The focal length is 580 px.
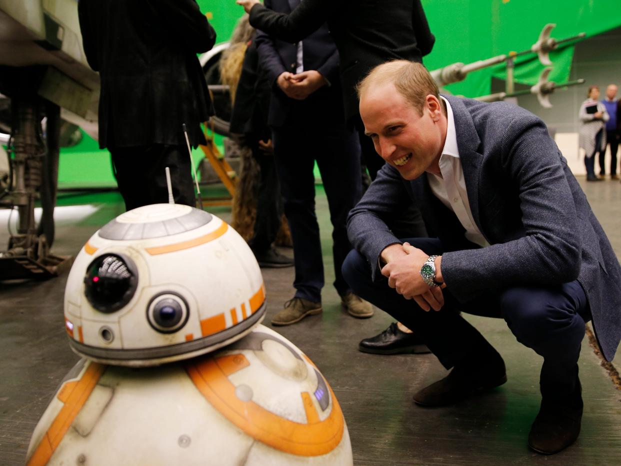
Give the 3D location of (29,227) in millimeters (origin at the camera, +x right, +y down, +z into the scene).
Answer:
(-1609, -30, 3291)

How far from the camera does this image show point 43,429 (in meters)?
1.05

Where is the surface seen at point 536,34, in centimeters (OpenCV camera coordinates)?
(282, -248, 719)

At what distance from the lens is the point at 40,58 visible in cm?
304

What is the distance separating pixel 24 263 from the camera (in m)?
3.23

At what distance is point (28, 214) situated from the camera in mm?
3266

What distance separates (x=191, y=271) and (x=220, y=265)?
0.19 ft

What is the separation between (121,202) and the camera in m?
7.12

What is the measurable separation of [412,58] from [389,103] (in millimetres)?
907

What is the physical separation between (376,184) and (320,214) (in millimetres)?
3868

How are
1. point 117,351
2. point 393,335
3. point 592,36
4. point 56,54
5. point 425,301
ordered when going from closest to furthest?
point 117,351 < point 425,301 < point 393,335 < point 56,54 < point 592,36

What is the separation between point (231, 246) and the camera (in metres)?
1.09

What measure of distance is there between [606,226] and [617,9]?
14.5 ft

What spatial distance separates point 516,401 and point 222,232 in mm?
1083

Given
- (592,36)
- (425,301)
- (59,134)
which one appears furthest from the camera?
(592,36)

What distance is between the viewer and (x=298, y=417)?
104 centimetres

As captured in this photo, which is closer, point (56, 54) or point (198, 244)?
point (198, 244)

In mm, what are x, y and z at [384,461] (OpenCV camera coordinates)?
(179, 555, 1400)

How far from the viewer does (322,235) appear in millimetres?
4434

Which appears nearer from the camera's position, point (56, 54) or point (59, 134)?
point (56, 54)

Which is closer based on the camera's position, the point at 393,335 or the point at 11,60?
the point at 393,335

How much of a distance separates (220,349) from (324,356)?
1023mm

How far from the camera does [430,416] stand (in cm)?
162
